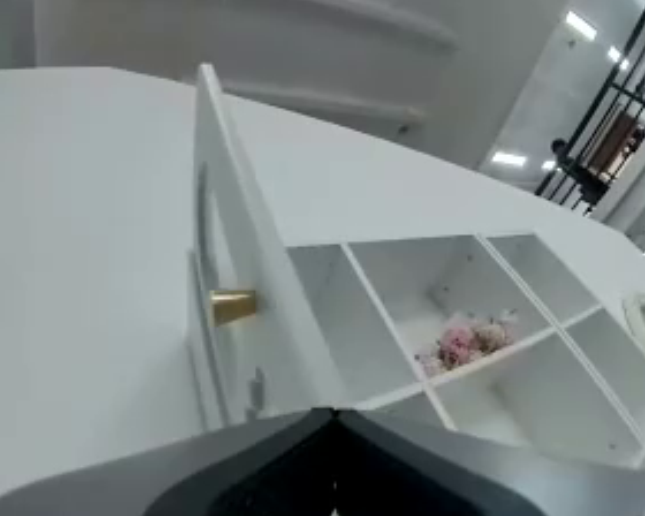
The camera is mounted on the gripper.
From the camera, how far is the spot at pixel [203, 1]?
Roughly 3.14 meters from the viewpoint.
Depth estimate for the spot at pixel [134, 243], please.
Around 0.79 meters.
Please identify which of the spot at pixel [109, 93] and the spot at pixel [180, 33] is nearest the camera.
Looks like the spot at pixel [109, 93].
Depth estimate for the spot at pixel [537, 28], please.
3.80 meters, roughly.
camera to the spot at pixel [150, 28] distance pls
It's about 3.15 meters away.
